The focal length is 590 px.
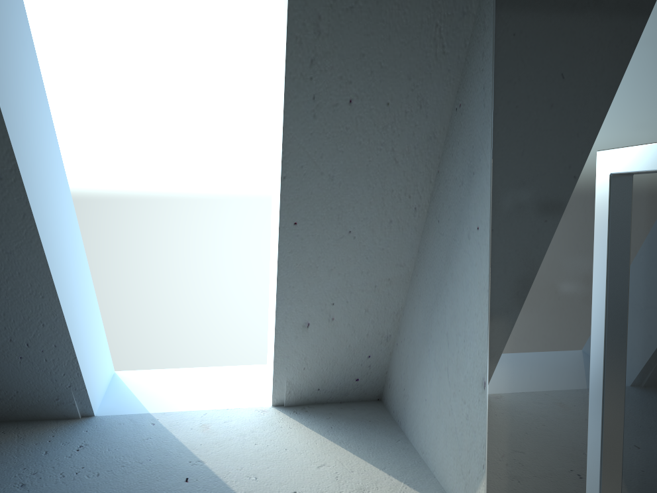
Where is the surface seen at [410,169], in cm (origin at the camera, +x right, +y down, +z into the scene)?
(23, -22, 164)

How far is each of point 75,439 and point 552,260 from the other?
1.69 meters

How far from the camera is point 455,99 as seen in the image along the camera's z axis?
1.51 m

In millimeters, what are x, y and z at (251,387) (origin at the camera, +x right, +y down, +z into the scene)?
(-321, 589, 2445)

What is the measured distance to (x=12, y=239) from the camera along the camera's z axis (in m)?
1.63

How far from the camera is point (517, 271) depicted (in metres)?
1.18

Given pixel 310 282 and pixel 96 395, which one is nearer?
pixel 310 282

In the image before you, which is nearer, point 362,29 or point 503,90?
point 503,90

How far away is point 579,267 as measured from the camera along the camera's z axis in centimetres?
97

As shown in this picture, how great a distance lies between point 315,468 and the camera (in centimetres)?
177

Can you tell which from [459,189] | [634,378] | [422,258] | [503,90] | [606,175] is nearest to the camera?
[606,175]

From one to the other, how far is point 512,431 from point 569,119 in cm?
64

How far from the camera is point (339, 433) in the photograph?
203 cm

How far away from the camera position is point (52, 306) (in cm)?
181

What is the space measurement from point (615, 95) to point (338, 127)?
770 millimetres

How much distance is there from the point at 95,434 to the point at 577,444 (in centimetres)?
164

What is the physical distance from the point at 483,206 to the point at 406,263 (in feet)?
1.84

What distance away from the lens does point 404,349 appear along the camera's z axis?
202 cm

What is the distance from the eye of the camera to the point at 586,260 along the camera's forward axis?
0.95 metres

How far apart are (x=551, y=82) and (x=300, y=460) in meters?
1.32

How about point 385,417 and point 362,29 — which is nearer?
point 362,29

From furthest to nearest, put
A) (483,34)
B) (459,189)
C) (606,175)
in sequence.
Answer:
(459,189) > (483,34) > (606,175)

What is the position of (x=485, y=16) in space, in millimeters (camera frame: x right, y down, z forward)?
(352, -516, 1318)
